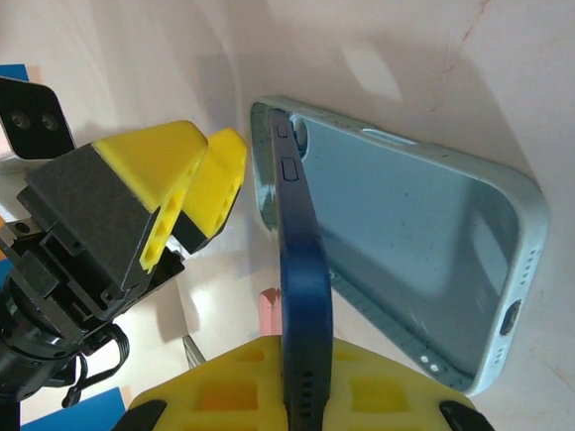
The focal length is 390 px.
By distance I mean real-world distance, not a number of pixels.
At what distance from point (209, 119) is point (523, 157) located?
0.805 feet

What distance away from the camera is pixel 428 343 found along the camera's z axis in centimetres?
13.8

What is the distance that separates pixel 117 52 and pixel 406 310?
63.4cm

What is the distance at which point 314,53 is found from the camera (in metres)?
0.159

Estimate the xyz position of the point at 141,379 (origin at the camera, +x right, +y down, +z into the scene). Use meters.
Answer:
(-0.264, 0.297, 0.704)

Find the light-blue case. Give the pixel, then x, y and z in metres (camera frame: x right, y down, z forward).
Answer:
[418,238], at (0.044, 0.008, 0.130)

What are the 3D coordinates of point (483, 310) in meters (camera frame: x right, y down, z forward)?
(0.058, 0.028, 0.113)

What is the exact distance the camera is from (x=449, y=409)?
0.060 meters

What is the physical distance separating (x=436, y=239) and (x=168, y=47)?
0.323 meters

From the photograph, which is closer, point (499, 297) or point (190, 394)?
point (190, 394)

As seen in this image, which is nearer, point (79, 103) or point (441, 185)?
point (441, 185)

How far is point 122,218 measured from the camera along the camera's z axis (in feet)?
0.488

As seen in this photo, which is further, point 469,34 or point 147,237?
point 147,237

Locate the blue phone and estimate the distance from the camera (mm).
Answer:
(304, 268), 64 mm

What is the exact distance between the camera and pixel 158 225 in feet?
0.513

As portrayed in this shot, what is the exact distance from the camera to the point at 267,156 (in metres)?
0.212

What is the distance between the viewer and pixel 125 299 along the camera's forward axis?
0.534 feet

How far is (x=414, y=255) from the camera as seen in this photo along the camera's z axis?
133mm

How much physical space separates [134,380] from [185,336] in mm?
114
